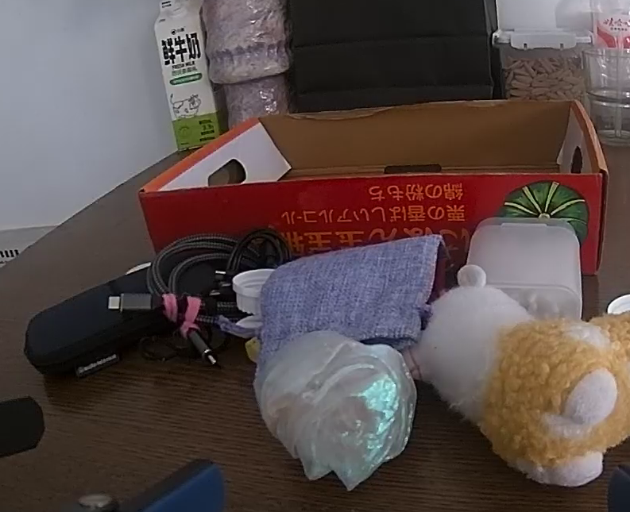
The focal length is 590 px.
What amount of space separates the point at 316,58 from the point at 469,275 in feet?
1.752

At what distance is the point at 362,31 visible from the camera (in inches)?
28.04

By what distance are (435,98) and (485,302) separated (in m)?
0.505

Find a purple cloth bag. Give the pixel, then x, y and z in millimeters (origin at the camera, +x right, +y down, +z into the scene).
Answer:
[349,290], at (18, 18, 312)

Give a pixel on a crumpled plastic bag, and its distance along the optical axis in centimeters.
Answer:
(338, 401), 21.4 centimeters

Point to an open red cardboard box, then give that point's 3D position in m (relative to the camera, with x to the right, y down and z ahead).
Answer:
[369, 210], at (0.036, -0.030, 0.388)

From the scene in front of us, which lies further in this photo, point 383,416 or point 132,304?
point 132,304

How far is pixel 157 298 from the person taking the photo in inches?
13.56

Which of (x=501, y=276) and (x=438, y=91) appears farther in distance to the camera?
(x=438, y=91)

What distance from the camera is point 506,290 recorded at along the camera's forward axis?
287 mm

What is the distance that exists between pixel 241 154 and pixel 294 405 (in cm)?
39.0

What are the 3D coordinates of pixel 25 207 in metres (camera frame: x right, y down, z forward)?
(-0.667, -0.125, 1.241)

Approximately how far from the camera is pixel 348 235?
401mm

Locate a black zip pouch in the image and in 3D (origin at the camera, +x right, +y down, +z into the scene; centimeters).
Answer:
[87, 333], at (-14.6, 4.5, 35.6)

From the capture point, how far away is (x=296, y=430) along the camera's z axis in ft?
0.722

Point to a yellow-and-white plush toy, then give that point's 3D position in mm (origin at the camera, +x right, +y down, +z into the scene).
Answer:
(568, 381), at (87, 43, 188)

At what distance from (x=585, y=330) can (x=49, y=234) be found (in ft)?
2.008

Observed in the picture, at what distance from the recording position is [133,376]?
1.133ft

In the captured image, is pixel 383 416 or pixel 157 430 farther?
pixel 157 430

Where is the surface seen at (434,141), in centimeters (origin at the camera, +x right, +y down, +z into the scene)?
(11.8, -11.7, 58.2)

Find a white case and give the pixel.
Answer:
[524, 262]

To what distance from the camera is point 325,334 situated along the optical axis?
0.814 ft

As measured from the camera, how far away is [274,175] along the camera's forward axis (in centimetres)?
60.9
